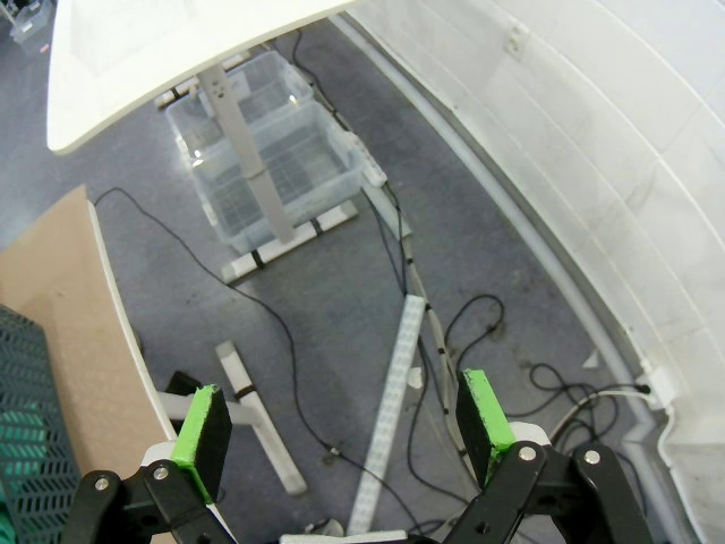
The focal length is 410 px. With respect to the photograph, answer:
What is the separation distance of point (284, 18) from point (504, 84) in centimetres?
79.0

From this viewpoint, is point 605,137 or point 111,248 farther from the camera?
point 111,248

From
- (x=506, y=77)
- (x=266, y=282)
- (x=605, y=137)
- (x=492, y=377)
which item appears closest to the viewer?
(x=605, y=137)

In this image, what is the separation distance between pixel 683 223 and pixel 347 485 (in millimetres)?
1124

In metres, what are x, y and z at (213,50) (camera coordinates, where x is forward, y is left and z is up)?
(0.527, 0.223, 0.349)

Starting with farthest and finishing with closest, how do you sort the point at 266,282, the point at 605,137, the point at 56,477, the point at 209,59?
the point at 266,282
the point at 605,137
the point at 209,59
the point at 56,477

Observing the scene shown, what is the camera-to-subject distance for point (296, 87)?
4.791 feet

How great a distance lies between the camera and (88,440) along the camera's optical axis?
1.131 ft

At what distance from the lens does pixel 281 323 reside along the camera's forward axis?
4.233 feet

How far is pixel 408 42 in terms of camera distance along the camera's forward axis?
1433 millimetres

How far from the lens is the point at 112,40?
0.576 metres

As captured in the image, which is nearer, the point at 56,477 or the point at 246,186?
the point at 56,477

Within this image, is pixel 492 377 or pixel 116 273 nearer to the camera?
pixel 492 377

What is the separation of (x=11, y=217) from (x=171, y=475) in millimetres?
2279

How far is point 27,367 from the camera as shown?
32.6cm

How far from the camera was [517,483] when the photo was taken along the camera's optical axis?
0.264ft

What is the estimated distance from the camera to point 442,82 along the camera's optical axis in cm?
139.3

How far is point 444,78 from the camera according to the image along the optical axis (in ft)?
4.480

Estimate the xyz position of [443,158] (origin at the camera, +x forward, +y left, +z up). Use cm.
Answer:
(145.0, -30.2, 45.5)

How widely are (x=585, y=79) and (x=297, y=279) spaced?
3.367 ft

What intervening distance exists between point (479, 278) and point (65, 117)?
1.194m

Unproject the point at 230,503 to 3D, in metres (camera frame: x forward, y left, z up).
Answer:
(1.101, 0.402, -0.682)

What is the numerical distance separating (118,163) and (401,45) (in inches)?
52.12
